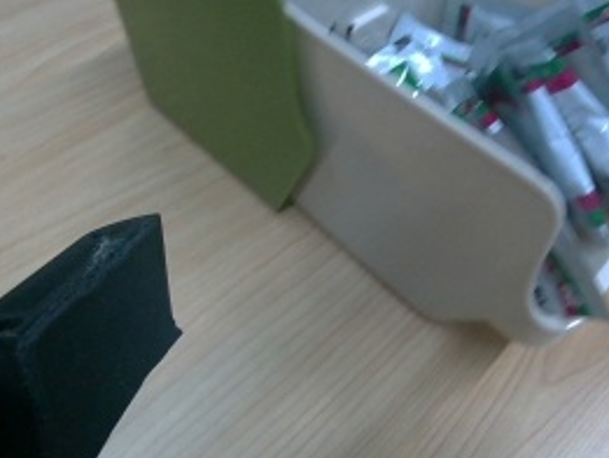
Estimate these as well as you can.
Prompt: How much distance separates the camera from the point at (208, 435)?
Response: 202 mm from the camera.

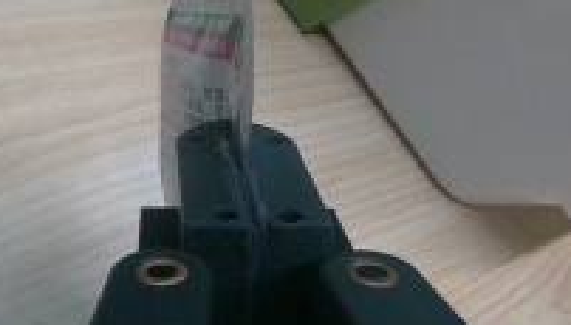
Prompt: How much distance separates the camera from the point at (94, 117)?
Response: 210 mm from the camera.

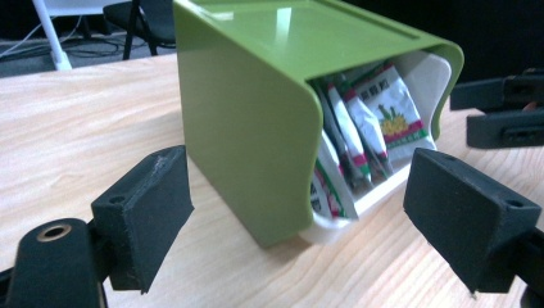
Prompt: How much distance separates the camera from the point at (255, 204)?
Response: 178 mm from the camera.

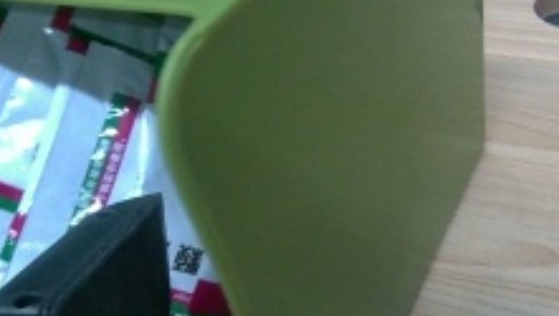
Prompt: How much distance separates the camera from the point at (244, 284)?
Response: 90 mm from the camera.

